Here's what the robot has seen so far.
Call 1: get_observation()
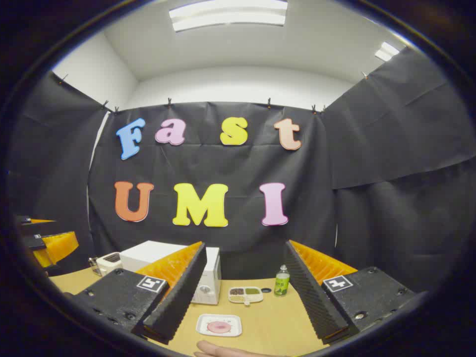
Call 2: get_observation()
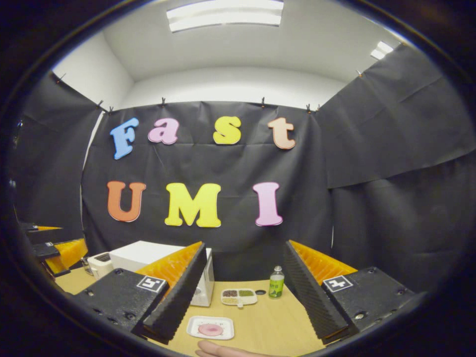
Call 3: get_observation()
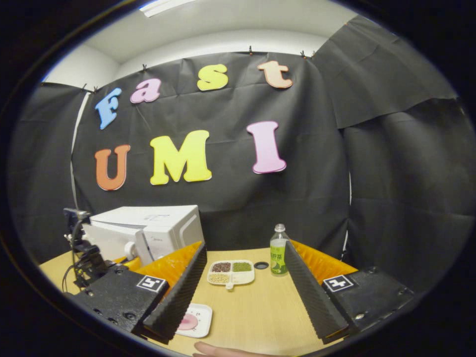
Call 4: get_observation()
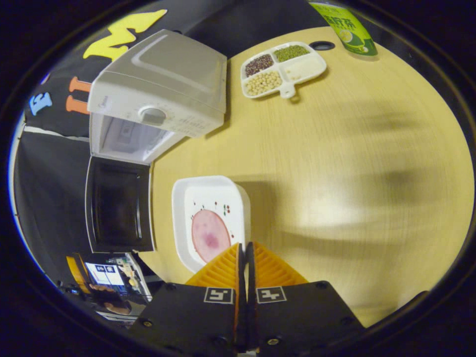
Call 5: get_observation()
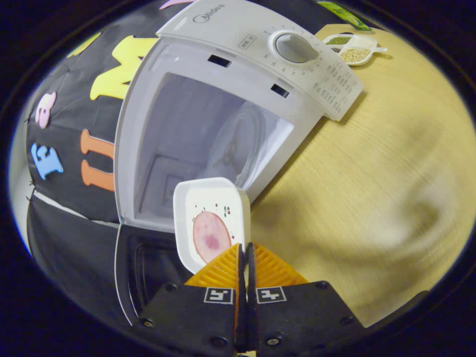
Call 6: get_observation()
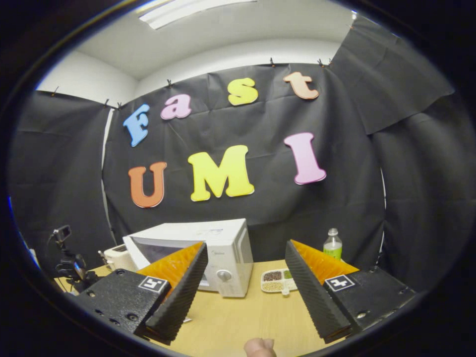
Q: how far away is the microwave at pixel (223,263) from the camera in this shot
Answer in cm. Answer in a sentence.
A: Relative to the camera, the microwave at pixel (223,263) sits at a depth of 35.7 centimetres.
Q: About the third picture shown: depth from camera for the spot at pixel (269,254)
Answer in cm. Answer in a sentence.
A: The spot at pixel (269,254) is at a depth of 56.8 centimetres.
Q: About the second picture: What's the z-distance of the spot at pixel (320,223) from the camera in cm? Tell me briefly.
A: The depth of the spot at pixel (320,223) is 86.0 centimetres.
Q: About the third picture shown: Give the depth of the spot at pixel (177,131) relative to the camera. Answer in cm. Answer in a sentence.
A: From where the picture was taken, the spot at pixel (177,131) is about 78.6 centimetres away.
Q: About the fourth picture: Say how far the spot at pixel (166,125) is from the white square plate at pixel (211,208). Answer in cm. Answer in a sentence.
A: As the crow flies, the spot at pixel (166,125) to the white square plate at pixel (211,208) is 17.1 centimetres.
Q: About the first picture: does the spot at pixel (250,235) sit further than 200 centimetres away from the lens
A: no
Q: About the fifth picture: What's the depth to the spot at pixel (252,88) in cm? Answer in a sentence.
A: The camera sees the spot at pixel (252,88) at a depth of 13.8 centimetres.
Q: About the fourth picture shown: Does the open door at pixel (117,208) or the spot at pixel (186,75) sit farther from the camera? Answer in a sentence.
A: Between the open door at pixel (117,208) and the spot at pixel (186,75), the more distant from the lens is the open door at pixel (117,208).
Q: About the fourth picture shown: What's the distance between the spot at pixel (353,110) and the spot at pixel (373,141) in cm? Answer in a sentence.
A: The vector from the spot at pixel (353,110) to the spot at pixel (373,141) has a length of 4.6 centimetres.
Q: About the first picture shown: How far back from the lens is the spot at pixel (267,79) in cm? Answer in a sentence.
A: The photo places the spot at pixel (267,79) at a depth of 165.1 centimetres.
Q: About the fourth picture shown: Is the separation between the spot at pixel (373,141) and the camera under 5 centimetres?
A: no
